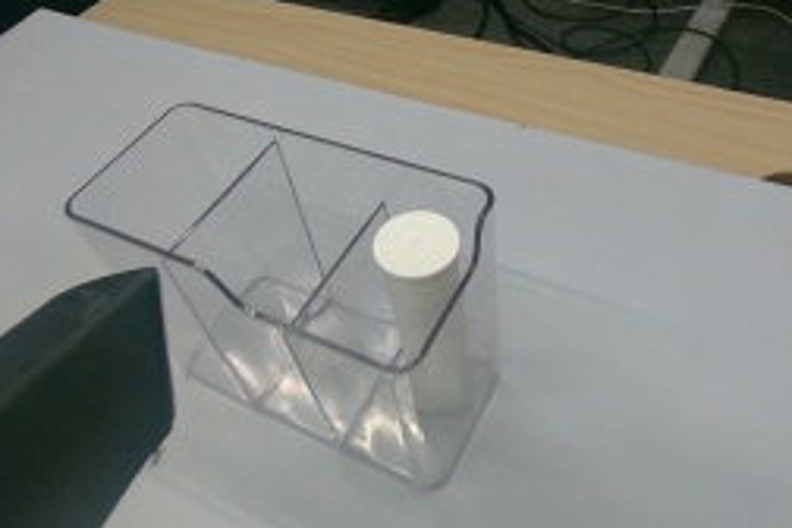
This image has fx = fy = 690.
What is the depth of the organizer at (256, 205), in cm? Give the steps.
Real size ~ 14.8 cm
Edges: (100, 171), (496, 357)
Size in pixels = sqrt((496 - 100)**2 + (357 - 171)**2) = 438 px
Depth = focal length * real size / size in pixels = 690 * 14.8 / 438 = 23.3 cm
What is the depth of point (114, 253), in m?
0.214
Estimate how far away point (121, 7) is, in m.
0.547
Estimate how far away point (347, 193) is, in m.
0.233
